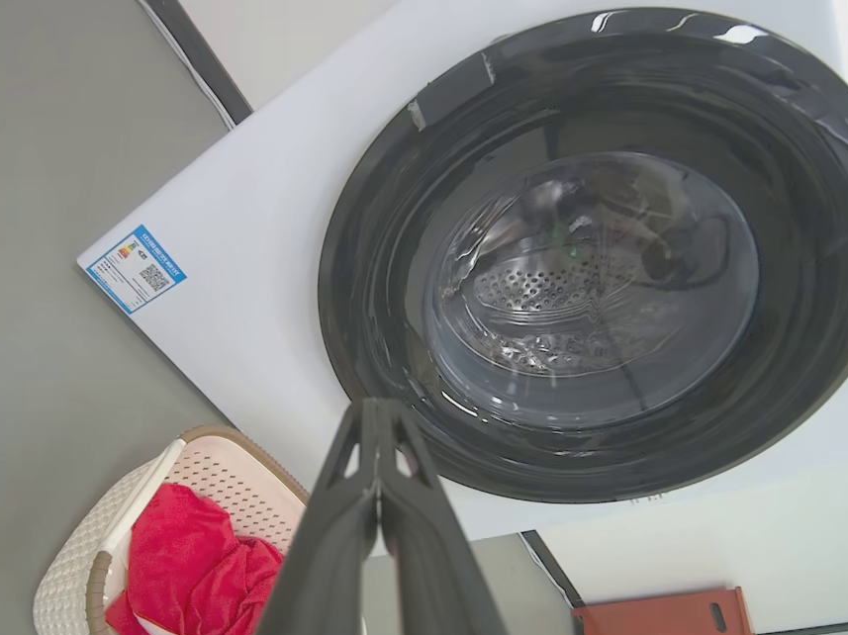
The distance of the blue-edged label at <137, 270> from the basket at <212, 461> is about 23.5cm.
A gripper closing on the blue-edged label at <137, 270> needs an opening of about 7.1cm.
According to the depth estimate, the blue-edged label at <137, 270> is 55.6cm from the camera.
